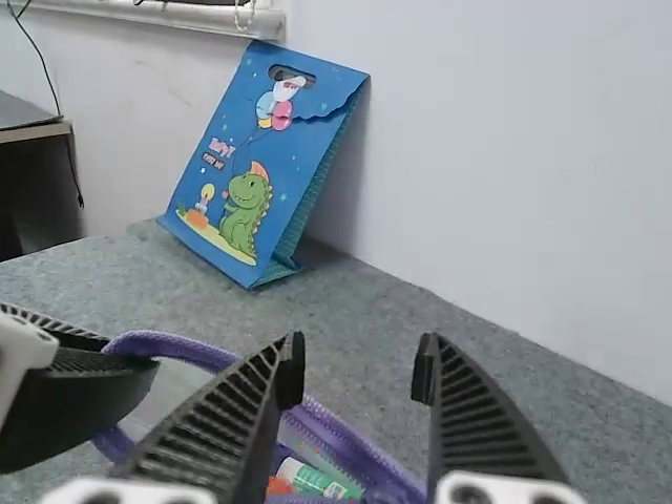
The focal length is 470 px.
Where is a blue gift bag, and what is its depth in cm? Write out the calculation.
Pixel: (268, 158)
Edges: (220, 270), (298, 53)
Apparent size = √((298 − 220)² + (270 − 53)²) = 231 px
Actual size ≈ 27.5 cm
Distance = focal length × actual size / apparent size = 470 × 27.5 / 231 = 56.0 cm
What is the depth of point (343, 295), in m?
0.524
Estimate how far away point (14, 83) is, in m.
1.315
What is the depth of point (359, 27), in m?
0.508
